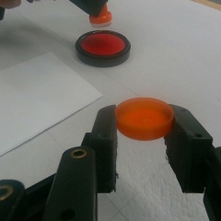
the surface at (118, 175) distance from viewpoint: 5.8in.
the surface at (105, 105) distance from lens: 7.7in.
the surface at (214, 132) depth estimate: 6.9in.
est. distance the surface at (214, 132) to the surface at (43, 188): 6.3in.
the surface at (122, 16) camera distance: 13.2in.
closer: the surface at (121, 42) or the surface at (43, 188): The surface at (43, 188).
the surface at (73, 40) distance from viewpoint: 11.0in.
